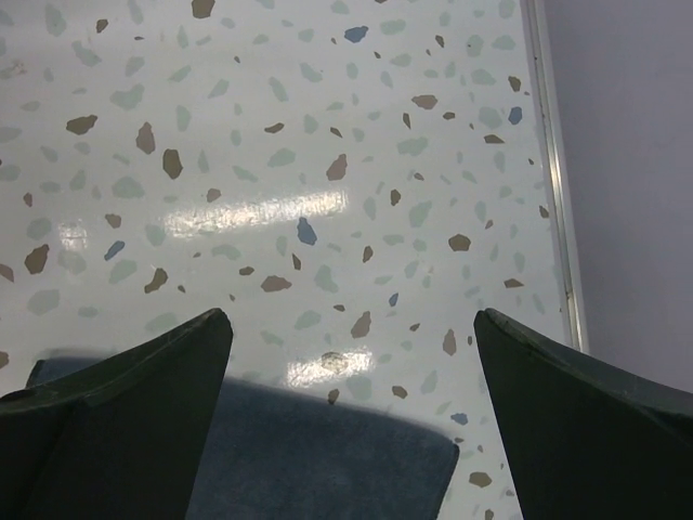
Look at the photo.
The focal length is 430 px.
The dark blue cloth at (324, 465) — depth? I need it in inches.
Around 12.2 inches
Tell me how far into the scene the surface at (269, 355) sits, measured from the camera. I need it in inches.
Around 12.2 inches
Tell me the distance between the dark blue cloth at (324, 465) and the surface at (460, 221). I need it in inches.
Around 8.4 inches
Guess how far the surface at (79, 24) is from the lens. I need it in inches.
Around 10.9 inches
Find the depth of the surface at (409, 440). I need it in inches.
Around 12.7 inches
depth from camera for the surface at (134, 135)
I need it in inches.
Around 11.2 inches
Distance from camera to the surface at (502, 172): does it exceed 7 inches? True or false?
True
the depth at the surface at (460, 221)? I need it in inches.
Around 13.5 inches
